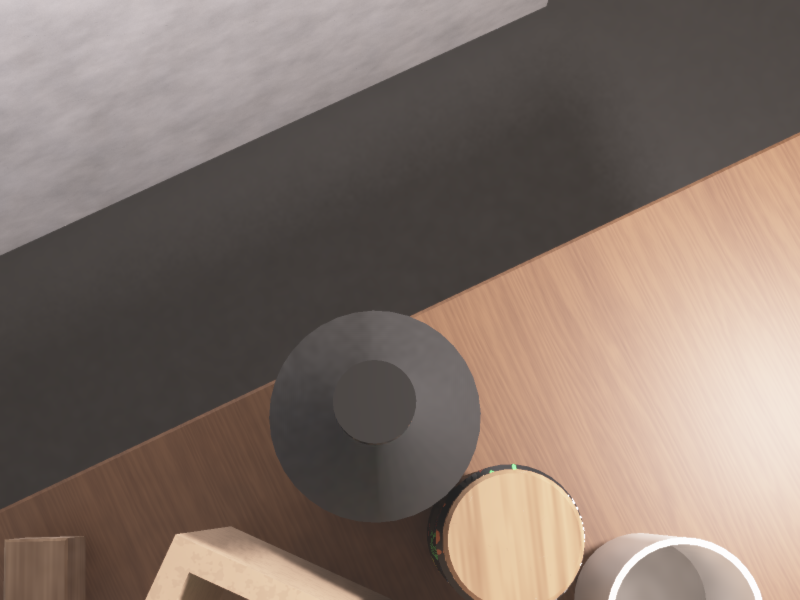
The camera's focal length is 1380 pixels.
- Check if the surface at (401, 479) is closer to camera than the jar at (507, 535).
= Yes.
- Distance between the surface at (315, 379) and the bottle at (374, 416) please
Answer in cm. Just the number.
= 5
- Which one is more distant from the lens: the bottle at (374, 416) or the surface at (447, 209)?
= surface at (447, 209)
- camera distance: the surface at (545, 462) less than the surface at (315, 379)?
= No.
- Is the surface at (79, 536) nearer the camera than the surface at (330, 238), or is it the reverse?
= surface at (79, 536)
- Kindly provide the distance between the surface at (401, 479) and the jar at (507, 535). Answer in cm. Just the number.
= 12
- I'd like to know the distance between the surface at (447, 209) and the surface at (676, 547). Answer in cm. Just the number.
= 72
